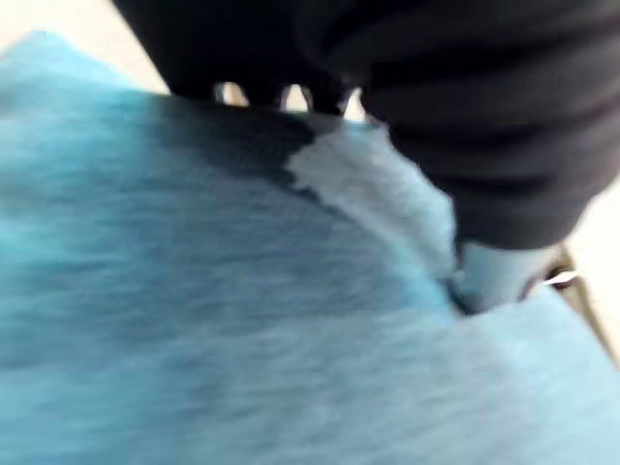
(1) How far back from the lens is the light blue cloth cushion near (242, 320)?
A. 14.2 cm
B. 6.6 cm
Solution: B
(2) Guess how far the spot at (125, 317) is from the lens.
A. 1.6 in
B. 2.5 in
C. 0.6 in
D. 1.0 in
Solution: B
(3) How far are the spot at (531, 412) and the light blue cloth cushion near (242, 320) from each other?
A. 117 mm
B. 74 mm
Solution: B
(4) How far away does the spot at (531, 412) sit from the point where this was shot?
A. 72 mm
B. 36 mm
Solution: A
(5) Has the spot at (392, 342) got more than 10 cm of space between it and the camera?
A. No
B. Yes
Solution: A
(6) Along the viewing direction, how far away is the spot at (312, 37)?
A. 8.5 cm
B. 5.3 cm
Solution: B
